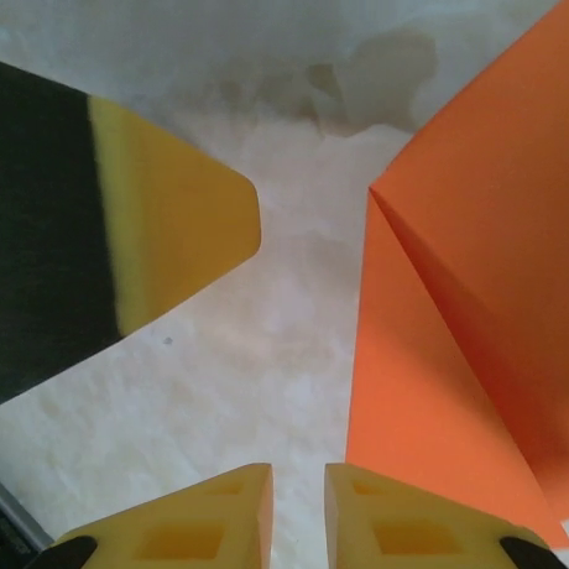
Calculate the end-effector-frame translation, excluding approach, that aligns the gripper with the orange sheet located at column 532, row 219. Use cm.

right: 5.4 centimetres / up: 4.1 centimetres

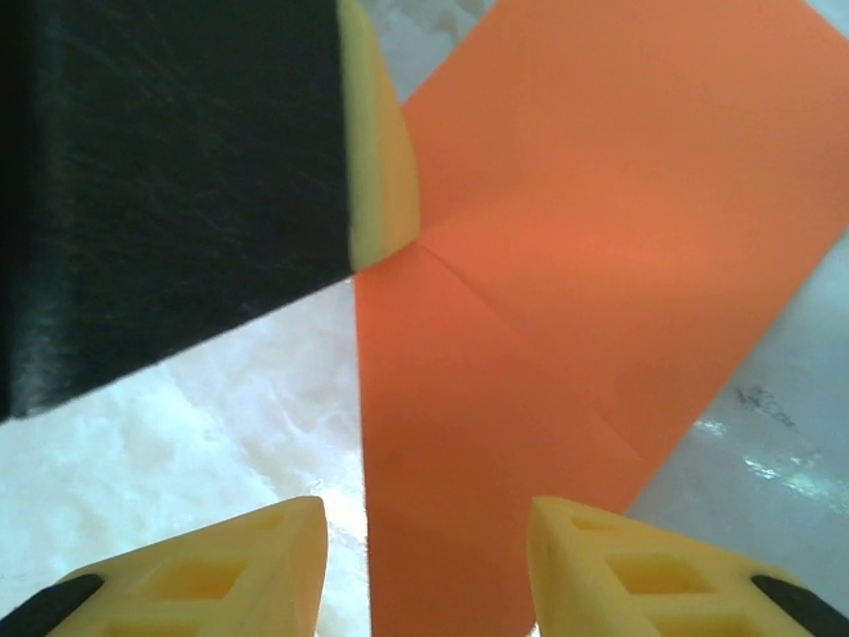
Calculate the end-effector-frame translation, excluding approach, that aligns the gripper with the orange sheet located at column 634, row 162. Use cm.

right: 5.7 centimetres / up: 5.1 centimetres

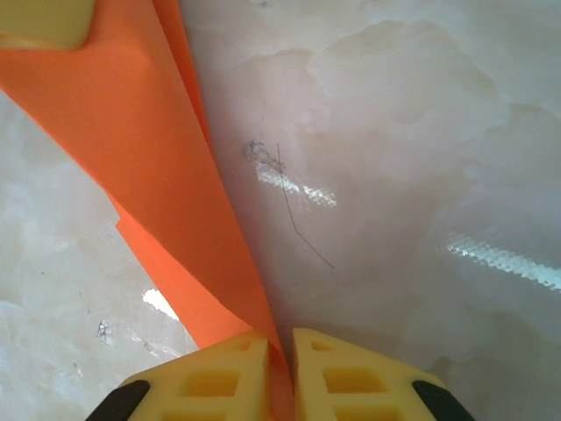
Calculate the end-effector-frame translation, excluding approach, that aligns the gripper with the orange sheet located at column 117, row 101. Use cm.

left: 3.7 centimetres / up: 6.2 centimetres

